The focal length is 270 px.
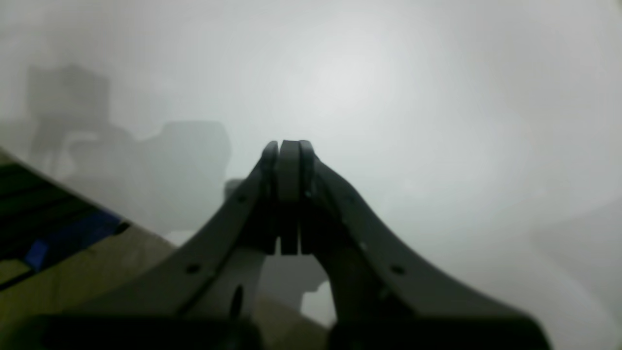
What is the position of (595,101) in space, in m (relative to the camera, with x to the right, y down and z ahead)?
(0.195, -0.051, 0.179)

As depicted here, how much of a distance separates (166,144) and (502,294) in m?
0.277

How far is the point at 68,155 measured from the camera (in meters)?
0.183

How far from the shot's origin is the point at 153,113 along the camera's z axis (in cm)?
17.9

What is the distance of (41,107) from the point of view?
6.95 inches

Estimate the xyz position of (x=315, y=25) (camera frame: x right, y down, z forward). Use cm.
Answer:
(0.2, -9.5, 16.9)

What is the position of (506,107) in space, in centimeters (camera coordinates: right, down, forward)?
(13.1, -4.6, 17.9)

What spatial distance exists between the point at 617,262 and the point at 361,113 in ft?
0.764

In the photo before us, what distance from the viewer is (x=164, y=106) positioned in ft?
0.584

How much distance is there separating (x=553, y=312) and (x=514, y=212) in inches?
3.87

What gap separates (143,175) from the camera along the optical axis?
0.613ft

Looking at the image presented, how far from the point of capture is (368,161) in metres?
0.185

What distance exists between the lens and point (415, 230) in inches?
7.65

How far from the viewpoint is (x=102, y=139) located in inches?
7.15

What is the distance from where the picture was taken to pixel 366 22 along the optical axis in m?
0.169

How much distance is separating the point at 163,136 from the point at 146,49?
55 mm

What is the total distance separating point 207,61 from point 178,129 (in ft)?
0.161

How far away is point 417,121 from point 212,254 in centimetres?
16.1
